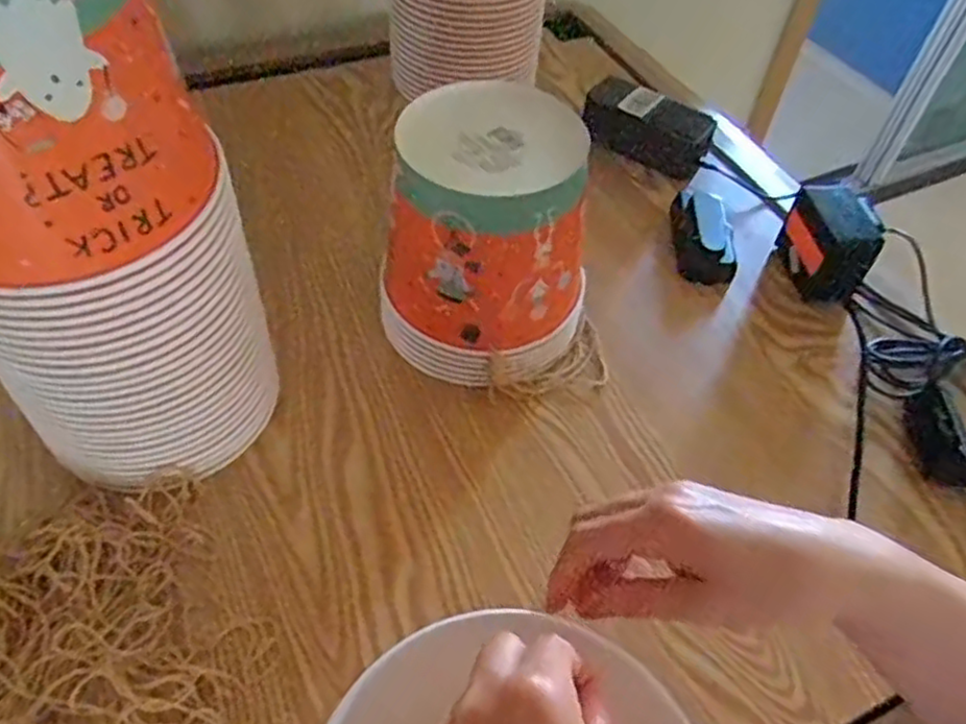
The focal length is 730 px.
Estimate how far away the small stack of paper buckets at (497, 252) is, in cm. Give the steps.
Edges: (484, 80), (484, 387)
Physical size ≈ 22.6 cm
Apparent size = 387 − 80 = 307 px
Distance from the camera = focal length × physical size ÷ apparent size = 730 × 22.6 ÷ 307 = 53.7 cm
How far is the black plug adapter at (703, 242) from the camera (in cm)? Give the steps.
Edges: (694, 188), (708, 286)
Physical size ≈ 9.0 cm
Apparent size = √((708 − 694)² + (286 − 188)²) = 99 px
Distance from the camera = focal length × physical size ÷ apparent size = 730 × 9.0 ÷ 99 = 66.4 cm
